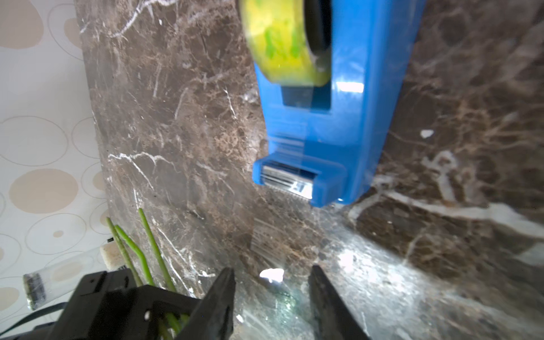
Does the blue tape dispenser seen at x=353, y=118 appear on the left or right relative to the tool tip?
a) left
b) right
b) right
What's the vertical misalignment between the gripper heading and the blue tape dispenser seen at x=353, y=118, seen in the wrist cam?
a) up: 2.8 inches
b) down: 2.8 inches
a) up: 2.8 inches
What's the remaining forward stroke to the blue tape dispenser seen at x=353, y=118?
0.3 inches
